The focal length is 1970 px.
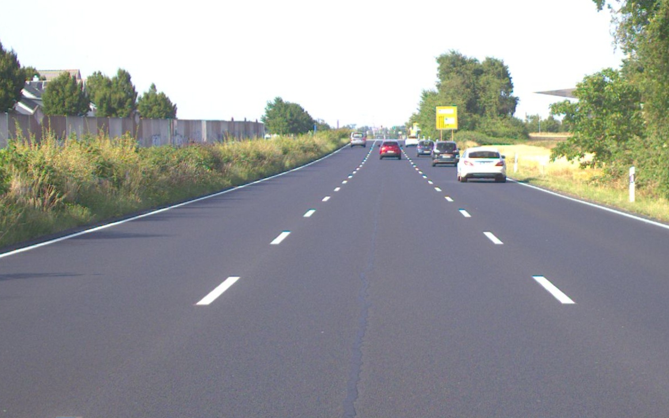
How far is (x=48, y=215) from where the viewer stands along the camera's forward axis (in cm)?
3497

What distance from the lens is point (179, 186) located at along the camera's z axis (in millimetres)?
52524

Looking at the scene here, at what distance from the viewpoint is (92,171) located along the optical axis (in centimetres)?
4075

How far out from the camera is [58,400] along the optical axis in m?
11.9

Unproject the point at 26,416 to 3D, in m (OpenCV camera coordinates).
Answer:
(-1.74, 1.17, 11.26)

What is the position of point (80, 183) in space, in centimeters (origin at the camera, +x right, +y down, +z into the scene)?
(-509, -50, 3980)

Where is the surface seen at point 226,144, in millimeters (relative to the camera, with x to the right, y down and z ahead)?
(-4111, -2461, 75561)

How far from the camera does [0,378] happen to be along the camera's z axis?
1300 centimetres

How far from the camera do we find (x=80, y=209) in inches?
1483

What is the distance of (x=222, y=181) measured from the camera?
6490cm

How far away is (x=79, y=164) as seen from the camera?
1603 inches

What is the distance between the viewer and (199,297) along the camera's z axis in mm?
19647
